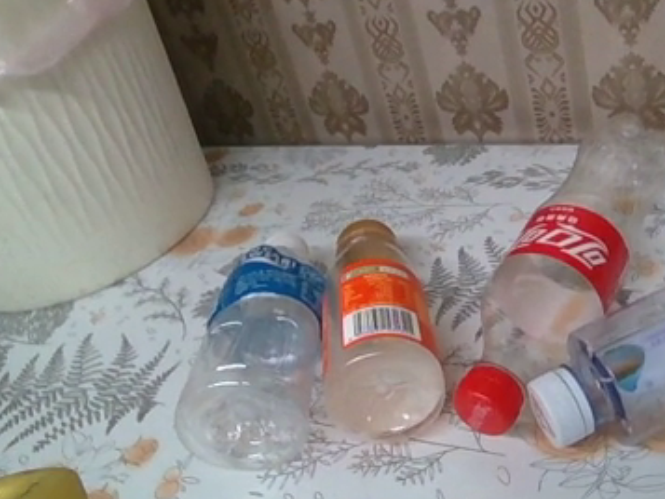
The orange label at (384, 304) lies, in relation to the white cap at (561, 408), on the left side of it in the image.
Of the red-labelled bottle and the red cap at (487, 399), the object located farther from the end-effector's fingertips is the red-labelled bottle.
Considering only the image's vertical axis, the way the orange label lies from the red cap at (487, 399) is up.
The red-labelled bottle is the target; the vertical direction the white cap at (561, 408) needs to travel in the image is up.
